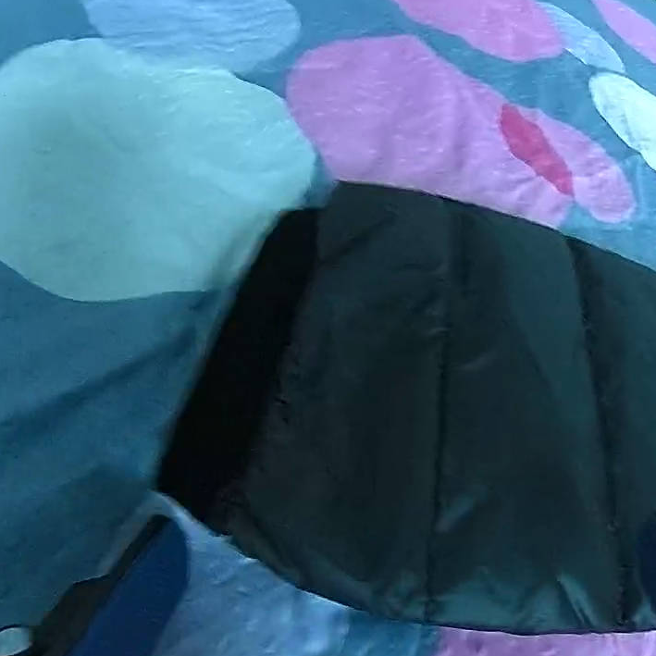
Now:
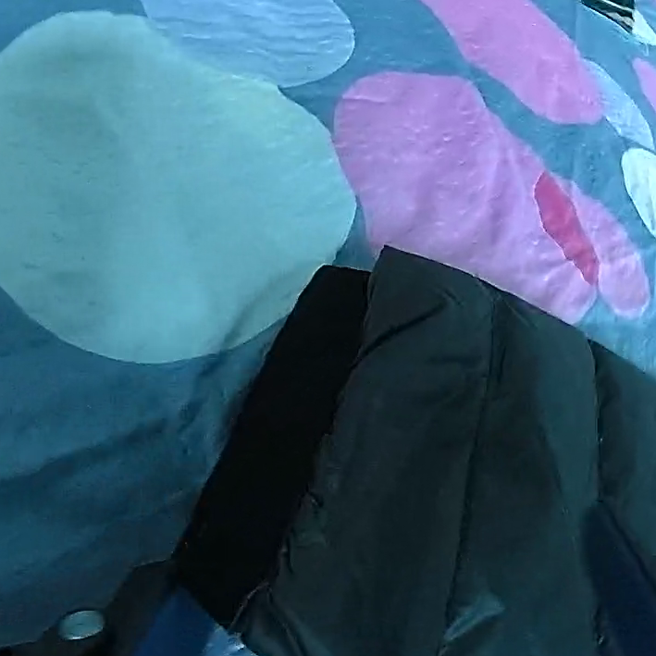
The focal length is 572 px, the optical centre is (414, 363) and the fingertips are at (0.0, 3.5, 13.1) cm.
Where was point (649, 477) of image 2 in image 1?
[647, 356]
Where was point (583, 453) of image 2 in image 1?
[567, 339]
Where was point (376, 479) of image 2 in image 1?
[344, 382]
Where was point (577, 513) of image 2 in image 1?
[567, 398]
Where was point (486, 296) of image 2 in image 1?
[440, 207]
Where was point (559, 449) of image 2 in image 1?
[539, 337]
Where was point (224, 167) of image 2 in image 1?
[188, 144]
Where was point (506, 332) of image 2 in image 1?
[467, 237]
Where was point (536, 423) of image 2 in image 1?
[509, 315]
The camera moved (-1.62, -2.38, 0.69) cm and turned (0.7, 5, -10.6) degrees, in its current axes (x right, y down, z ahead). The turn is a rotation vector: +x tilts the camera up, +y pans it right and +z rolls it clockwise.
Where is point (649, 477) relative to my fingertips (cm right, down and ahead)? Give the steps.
Same point in image 1: (647, 356)
Lens distortion: too large to triangulate
Estimated depth: about 16.8 cm
Right of the camera: about 7.5 cm
Down from the camera: about 3.6 cm
Offset = (right, down, depth) - fingertips = (7.5, 3.6, 16.8) - (0.0, 3.5, 13.1) = (7.5, 0.1, 3.7) cm
Would the fingertips close on that exact spot? no
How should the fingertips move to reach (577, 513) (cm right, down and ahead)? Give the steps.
Same point in image 1: (567, 398)
Lens distortion: too large to triangulate
Estimated depth: about 14.1 cm
Right of the camera: about 4.2 cm
Down from the camera: about 3.9 cm
Offset = (right, down, depth) - fingertips = (4.2, 3.9, 14.1) - (0.0, 3.5, 13.1) = (4.2, 0.4, 1.0) cm
Would the fingertips close on that exact spot? maybe
